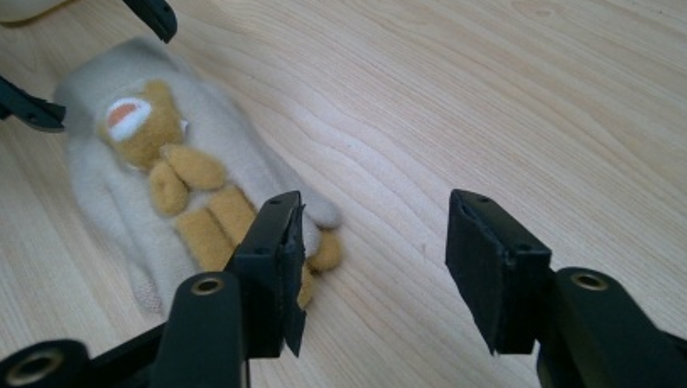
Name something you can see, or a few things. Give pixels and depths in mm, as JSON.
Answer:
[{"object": "tan plush bear", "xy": [186, 176], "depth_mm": 171}, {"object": "cream fleece glove", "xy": [108, 201], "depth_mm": 178}]

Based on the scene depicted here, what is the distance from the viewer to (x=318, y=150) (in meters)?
0.220

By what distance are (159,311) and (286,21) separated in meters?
0.219

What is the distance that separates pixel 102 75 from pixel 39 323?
13.7cm

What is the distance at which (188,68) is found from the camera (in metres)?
0.249

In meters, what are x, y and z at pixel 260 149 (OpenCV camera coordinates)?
(-0.045, -0.024, 0.201)

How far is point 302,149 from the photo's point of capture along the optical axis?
0.222 meters

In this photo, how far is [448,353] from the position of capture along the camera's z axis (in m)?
0.165

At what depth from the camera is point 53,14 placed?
30.4cm

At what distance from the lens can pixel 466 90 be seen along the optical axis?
235 mm

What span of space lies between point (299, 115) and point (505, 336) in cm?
18.8

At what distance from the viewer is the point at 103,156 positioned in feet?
0.595

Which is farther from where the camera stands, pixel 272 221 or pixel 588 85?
pixel 588 85

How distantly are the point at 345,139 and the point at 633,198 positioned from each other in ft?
0.530

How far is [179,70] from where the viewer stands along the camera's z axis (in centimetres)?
21.1

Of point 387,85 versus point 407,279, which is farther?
point 387,85

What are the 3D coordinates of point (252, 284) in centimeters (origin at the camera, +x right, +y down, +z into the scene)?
(-1.8, 1.8, 7.2)

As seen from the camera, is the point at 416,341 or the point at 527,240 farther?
the point at 416,341
